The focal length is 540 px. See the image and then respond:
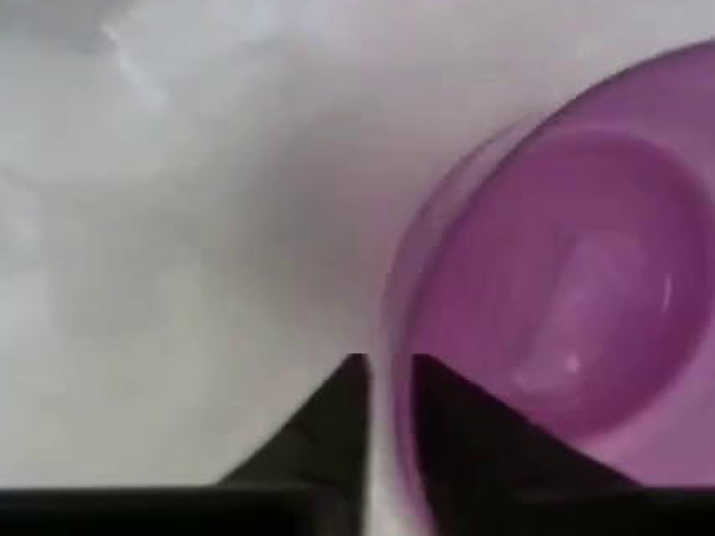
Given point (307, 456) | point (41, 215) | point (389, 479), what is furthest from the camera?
point (389, 479)

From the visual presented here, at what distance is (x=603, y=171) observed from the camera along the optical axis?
130 mm

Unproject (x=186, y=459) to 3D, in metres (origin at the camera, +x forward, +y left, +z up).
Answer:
(0.144, 0.047, -0.052)

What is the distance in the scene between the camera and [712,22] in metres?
0.14

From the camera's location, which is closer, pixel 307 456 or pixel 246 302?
pixel 307 456

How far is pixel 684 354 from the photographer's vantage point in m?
0.14

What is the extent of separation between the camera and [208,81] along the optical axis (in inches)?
4.63

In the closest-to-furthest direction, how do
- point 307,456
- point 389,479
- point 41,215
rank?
point 307,456, point 41,215, point 389,479

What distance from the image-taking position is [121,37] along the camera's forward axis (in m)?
0.11

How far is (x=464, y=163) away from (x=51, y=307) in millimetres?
104

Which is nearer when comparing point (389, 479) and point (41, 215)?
point (41, 215)

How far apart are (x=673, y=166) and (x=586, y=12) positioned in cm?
4.2

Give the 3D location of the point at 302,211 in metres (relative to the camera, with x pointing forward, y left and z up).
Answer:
(0.130, 0.013, 0.013)

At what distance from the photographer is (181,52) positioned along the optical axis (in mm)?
115

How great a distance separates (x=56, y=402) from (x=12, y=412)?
0.01m

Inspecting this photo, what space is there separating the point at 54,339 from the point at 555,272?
0.399 ft

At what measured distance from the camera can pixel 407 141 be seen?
13.1 cm

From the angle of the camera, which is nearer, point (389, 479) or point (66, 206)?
point (66, 206)

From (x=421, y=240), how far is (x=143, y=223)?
6.5 cm

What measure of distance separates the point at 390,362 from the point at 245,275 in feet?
0.14

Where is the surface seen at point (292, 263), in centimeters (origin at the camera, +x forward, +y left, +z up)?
(13.4, 1.6, 0.1)

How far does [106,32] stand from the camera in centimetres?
11.1

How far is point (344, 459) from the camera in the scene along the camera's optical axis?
6.3 centimetres
